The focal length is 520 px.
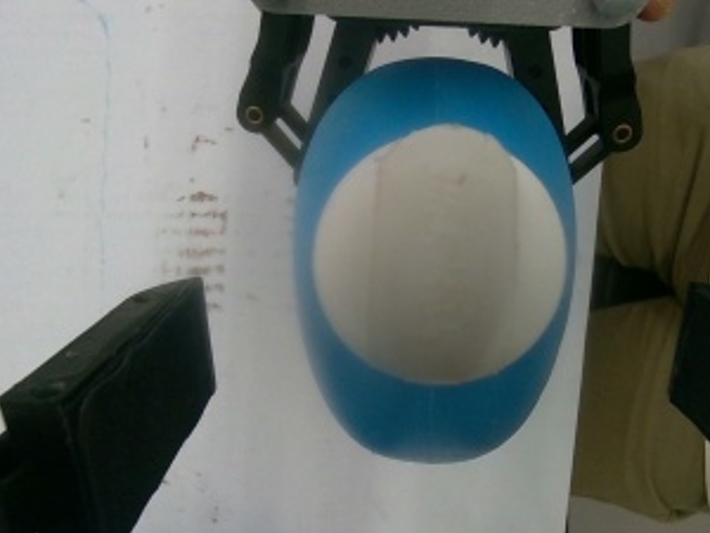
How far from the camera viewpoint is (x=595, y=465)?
0.418 m

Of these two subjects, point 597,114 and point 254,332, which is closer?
point 597,114

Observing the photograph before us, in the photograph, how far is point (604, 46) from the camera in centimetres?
10.7

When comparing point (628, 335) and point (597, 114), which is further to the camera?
point (628, 335)

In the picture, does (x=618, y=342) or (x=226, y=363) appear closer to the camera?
(x=226, y=363)

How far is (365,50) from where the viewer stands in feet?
0.431

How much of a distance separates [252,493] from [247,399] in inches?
2.41

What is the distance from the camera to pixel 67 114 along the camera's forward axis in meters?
0.323

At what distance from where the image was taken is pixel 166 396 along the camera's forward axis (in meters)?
0.083

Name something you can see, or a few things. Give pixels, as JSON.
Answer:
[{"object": "white cap", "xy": [441, 259]}]

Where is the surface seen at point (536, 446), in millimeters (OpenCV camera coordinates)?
(113, 112, 314)

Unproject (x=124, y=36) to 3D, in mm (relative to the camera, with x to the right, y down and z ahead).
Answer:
(-138, -138, 316)

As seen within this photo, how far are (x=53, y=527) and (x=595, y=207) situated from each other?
306mm

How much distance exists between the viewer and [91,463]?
0.063 metres

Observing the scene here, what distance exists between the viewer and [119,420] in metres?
0.069

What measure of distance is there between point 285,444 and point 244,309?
88 millimetres

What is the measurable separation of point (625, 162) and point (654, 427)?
21.2 cm

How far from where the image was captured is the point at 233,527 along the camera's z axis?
1.084 feet
